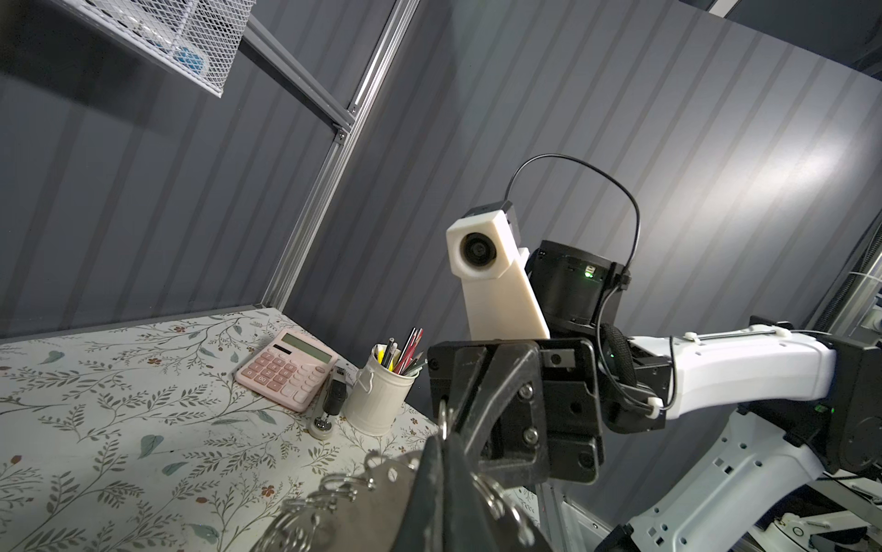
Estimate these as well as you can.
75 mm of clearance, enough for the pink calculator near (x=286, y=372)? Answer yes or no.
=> No
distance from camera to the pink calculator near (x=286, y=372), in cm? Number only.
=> 52.8
